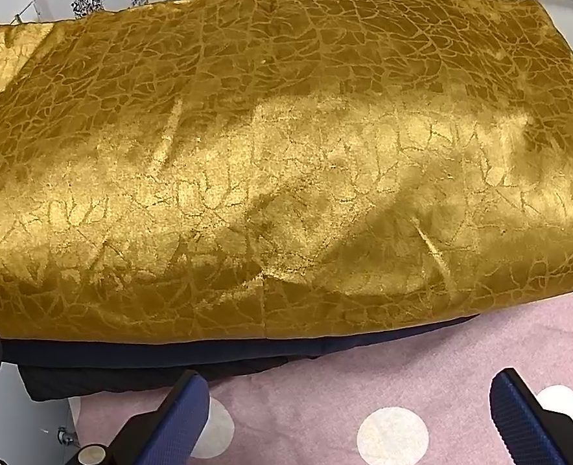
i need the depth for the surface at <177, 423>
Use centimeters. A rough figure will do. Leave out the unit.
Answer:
9
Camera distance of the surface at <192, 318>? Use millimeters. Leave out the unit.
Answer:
190
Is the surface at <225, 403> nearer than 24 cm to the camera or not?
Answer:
no
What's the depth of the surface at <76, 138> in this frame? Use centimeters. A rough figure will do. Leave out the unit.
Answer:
19
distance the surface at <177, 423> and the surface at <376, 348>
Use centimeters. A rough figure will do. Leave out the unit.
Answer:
34
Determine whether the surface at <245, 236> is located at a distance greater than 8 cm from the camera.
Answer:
yes
